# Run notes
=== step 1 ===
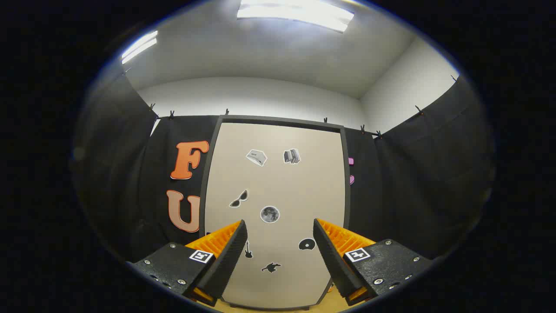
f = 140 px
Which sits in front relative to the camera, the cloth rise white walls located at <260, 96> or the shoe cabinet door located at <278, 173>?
shoe cabinet door
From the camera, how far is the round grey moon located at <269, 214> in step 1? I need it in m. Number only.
0.260
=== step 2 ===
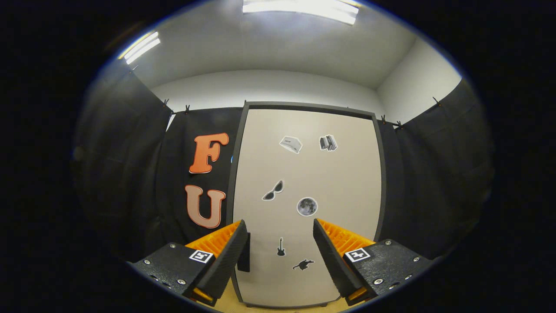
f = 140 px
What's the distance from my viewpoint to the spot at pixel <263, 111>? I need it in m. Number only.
0.286
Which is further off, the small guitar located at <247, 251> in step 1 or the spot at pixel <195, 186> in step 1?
spot at pixel <195, 186> in step 1
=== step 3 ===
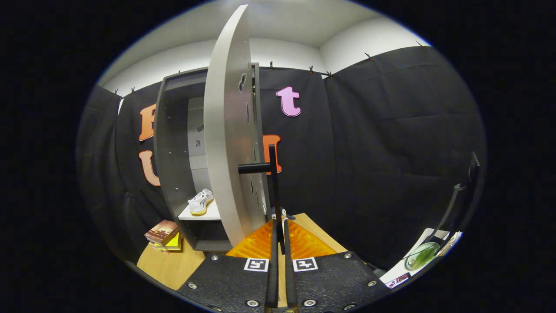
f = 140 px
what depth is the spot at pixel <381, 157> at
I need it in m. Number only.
0.691
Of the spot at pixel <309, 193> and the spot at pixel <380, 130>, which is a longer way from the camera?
spot at pixel <309, 193>
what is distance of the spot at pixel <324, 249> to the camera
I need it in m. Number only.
0.079
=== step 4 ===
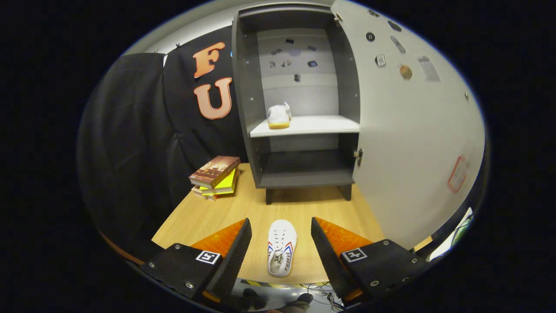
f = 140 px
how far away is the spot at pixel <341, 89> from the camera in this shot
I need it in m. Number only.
0.474
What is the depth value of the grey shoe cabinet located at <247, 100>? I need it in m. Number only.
0.370
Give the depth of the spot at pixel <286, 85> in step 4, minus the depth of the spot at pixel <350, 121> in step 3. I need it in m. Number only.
-0.325
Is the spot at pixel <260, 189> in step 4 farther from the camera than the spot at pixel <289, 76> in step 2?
no
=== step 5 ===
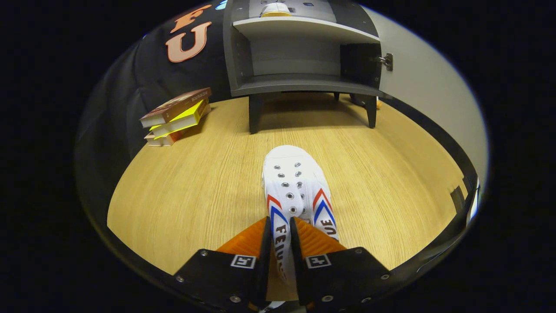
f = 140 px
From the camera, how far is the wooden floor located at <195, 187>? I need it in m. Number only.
0.207
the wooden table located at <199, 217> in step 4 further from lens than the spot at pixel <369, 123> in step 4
yes
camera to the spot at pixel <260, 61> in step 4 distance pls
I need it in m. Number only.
0.477
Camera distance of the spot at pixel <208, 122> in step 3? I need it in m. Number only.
0.098
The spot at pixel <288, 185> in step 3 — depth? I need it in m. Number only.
0.901
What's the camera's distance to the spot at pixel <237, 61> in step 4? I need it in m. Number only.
0.273
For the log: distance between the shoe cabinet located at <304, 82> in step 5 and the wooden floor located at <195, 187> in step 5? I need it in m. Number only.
0.297
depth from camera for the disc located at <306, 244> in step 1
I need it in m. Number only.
0.246
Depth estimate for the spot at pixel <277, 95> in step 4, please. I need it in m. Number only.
0.561
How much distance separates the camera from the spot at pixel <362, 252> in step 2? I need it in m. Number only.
0.061
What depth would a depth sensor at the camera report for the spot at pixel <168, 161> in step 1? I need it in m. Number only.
0.682
